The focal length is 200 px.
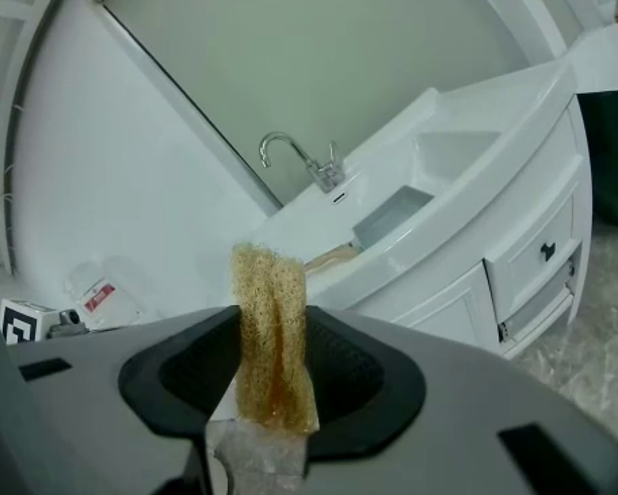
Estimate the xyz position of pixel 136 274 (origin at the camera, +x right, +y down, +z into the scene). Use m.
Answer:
(-0.983, 0.202, 0.947)

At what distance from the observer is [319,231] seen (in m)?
0.67

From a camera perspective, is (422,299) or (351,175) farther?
(351,175)

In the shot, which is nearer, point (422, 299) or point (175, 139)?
point (422, 299)

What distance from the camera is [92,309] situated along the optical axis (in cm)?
78.7

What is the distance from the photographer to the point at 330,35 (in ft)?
1.87

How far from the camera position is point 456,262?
28.6 centimetres

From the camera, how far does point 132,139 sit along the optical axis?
59.8cm

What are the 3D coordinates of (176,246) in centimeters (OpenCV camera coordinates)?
(-61.7, 1.3, 84.5)

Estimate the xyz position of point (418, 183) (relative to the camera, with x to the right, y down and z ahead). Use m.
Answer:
(0.337, -0.181, 0.582)

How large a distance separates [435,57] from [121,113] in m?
1.42

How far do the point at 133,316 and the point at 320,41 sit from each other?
176.6 cm

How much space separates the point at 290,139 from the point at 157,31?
3.135 feet

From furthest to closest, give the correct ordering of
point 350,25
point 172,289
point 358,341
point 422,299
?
point 172,289
point 350,25
point 422,299
point 358,341

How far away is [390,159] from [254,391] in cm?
63.8

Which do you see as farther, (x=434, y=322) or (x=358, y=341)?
(x=434, y=322)

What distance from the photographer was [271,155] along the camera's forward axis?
2.609ft

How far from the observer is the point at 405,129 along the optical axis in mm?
599

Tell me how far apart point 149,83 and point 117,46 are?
0.31m

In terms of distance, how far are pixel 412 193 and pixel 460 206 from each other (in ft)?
1.06

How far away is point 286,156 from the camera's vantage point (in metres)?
0.80

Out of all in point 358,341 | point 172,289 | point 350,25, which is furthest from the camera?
point 172,289

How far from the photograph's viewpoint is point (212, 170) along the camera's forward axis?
67.6 centimetres
